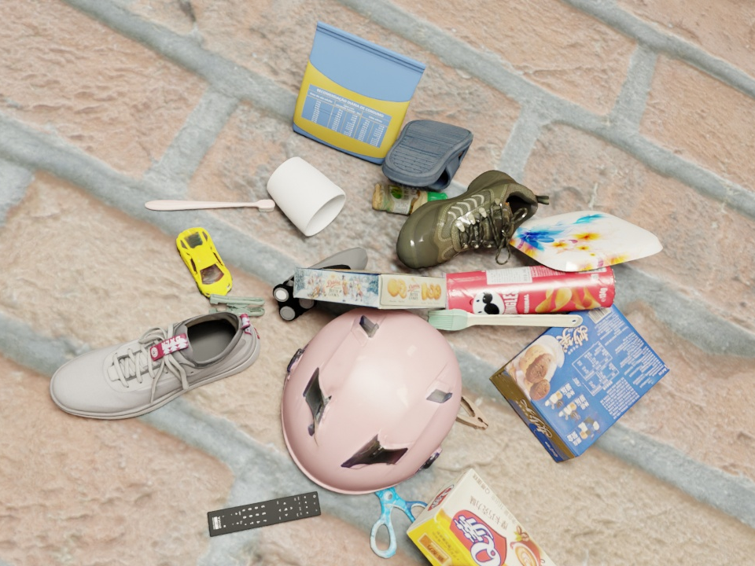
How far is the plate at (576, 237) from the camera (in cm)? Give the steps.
Opposite edges: (509, 241), (662, 248)
True span across the view ≈ 22.5 cm
Span in pixels = √((662 - 509)² + (248 - 241)²) = 153 px
Focal length ≈ 720 px
Distance from the camera = focal length · true span / span in pixels = 720 · 22.5 / 153 = 105.9 cm
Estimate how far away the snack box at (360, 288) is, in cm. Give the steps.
Opposite edges: (293, 283), (446, 296)
True span across the view ≈ 19.8 cm
Span in pixels = √((446 - 293)² + (296 - 283)²) = 154 px
Distance from the camera = focal length · true span / span in pixels = 720 · 19.8 / 154 = 92.6 cm
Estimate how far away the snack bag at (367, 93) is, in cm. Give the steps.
Opposite edges: (304, 74), (405, 114)
True span across the view ≈ 15.7 cm
Span in pixels = √((405 - 304)² + (114 - 74)²) = 109 px
Distance from the camera = focal length · true span / span in pixels = 720 · 15.7 / 109 = 103.7 cm
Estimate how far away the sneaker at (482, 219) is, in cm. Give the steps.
Opposite edges: (410, 268), (546, 195)
True span across the view ≈ 22.0 cm
Span in pixels = √((546 - 410)² + (268 - 195)²) = 154 px
Distance from the camera = focal length · true span / span in pixels = 720 · 22.0 / 154 = 102.9 cm
